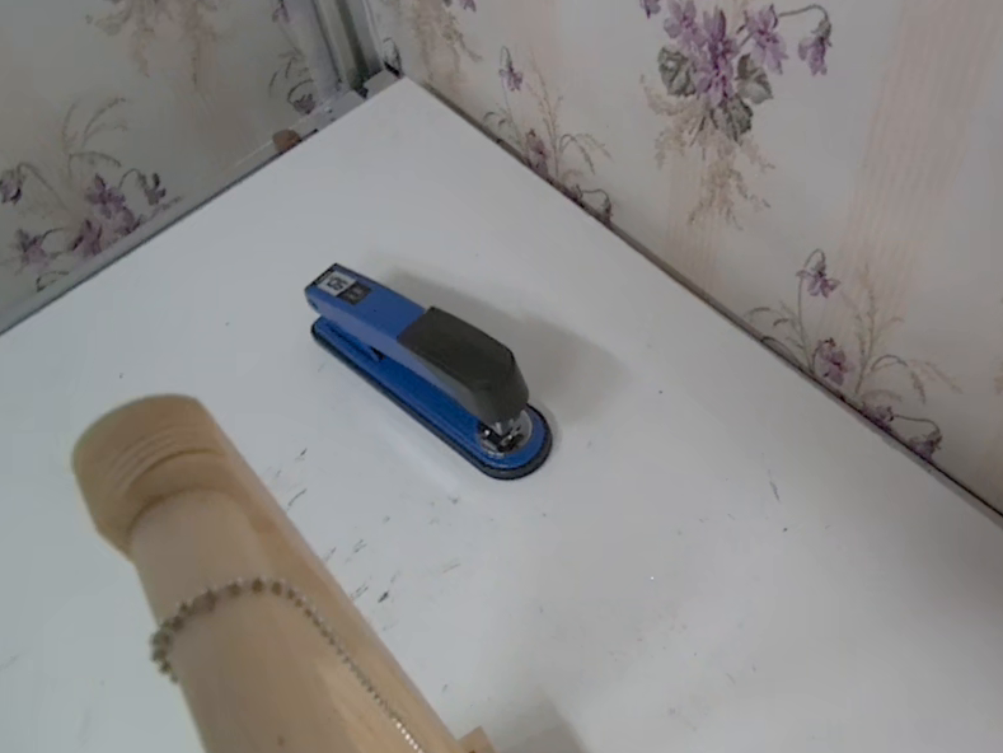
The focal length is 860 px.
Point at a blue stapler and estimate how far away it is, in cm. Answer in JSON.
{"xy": [412, 349], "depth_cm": 40.5}
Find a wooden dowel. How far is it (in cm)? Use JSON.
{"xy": [293, 730], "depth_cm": 11.6}
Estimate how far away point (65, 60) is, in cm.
51.6
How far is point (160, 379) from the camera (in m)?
0.47
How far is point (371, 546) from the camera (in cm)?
41.5
